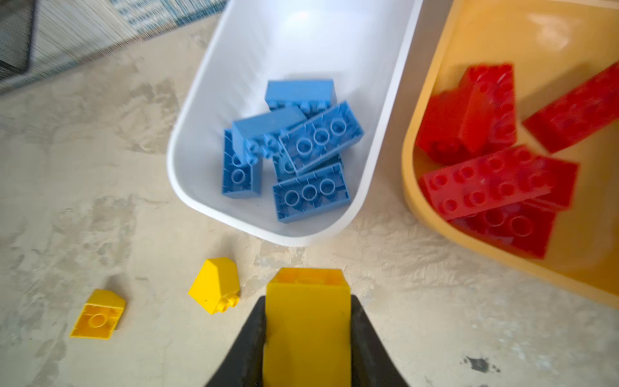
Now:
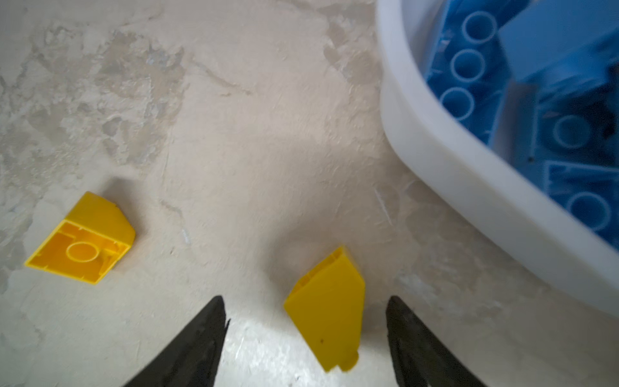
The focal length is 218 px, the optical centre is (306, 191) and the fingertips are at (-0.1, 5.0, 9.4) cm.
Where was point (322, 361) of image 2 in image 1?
[208, 309]
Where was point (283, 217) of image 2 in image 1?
[197, 257]
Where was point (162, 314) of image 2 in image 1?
[149, 341]
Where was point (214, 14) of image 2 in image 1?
[143, 171]
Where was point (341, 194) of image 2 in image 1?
[220, 232]
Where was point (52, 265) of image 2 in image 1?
[83, 333]
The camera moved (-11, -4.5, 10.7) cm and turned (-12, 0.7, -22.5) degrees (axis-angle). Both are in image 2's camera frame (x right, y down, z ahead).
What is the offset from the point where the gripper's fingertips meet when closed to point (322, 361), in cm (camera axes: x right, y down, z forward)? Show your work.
Match in image 1: (208, 309)
Lens distortion: small
Corrected for the turn = (208, 309) rotated by (12, -0.7, 22.5) degrees = (184, 214)
Parallax in y = 214 - 361 = -147 px
Pixels from centre = 214 - 191 = 23 px
Depth = (focal length * move down - pixels from centre * move ahead) / parallax = (218 * (-4.5) - 23 * 10.7) / (-147) = (-981 - 246.1) / (-147) = -1227.1 / (-147) = 8.3 cm
Right of the camera ≈ 0.7 cm
Down from the camera ≈ 6.0 cm
From the fingertips = (right, down, depth) - fingertips = (0.7, 6.0, 8.3) - (-0.1, 5.0, 9.4) = (0.8, 1.0, -1.1) cm
Between the fingers? yes
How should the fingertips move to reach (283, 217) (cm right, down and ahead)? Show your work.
Match in image 1: (197, 257)
Lens distortion: small
Corrected for the turn = (197, 257) rotated by (12, -0.7, 22.5) degrees = (188, 165)
Parallax in x = 188 - 283 = -95 px
Pixels from centre = 188 - 306 = -118 px
Depth = (focal length * move right - pixels from centre * move ahead) / parallax = (218 * (-11) - (-118) * 10.7) / (-95) = (-2398 - (-1262.6)) / (-95) = -1135.4 / (-95) = 12.0 cm
Right of the camera = (x - centre x) * depth / focal length = (283 - 306) * 12.0 / 218 = -1.3 cm
Down from the camera = (y - centre y) * depth / focal length = (217 - 191) * 12.0 / 218 = 1.4 cm
From the fingertips = (right, down, depth) - fingertips = (-1.3, 1.4, 12.0) - (-0.1, 5.0, 9.4) = (-1.2, -3.6, 2.6) cm
Between the fingers? no
